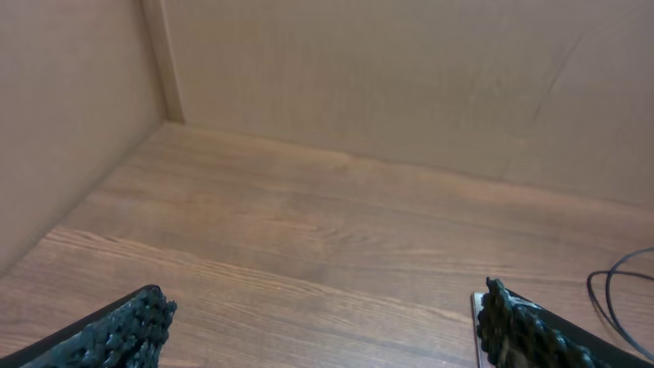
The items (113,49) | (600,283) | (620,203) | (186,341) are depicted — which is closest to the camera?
(186,341)

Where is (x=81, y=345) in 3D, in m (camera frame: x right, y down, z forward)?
(-0.048, 0.031, 0.064)

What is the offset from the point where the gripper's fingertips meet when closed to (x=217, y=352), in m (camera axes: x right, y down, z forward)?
(-0.155, 0.203, 0.371)

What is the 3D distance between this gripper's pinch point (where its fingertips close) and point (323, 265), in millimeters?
503

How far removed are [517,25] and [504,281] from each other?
18.10 inches

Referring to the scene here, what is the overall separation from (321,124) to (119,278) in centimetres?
51.4

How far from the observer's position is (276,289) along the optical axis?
544 millimetres

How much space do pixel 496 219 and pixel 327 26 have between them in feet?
1.736

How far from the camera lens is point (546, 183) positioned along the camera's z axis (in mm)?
781

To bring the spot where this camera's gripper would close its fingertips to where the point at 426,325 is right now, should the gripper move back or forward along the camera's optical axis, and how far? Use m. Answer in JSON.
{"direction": "forward", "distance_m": 0.423}

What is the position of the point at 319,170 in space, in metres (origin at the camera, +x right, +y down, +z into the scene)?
(-0.020, -0.034, 0.778)

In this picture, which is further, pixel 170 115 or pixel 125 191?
pixel 170 115

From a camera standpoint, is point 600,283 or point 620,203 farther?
point 620,203

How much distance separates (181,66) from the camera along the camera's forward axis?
0.775 m

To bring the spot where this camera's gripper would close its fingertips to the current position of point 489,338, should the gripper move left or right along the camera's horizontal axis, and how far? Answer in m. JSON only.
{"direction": "right", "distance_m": 0.047}

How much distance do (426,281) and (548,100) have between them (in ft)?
1.449

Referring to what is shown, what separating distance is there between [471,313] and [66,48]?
833 mm

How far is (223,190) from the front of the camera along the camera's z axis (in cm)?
70.5

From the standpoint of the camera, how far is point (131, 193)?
0.677 m

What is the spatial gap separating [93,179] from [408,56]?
0.697 metres

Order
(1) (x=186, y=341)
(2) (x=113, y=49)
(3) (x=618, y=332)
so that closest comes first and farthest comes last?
(1) (x=186, y=341)
(3) (x=618, y=332)
(2) (x=113, y=49)

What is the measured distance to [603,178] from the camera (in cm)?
74.4

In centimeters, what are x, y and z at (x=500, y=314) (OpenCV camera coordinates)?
(4.6, 3.4, 8.7)

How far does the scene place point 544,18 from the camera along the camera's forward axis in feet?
1.887

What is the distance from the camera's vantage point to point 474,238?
0.659 metres

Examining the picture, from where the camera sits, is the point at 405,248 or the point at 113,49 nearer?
the point at 405,248

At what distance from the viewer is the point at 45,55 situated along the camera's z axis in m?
0.549
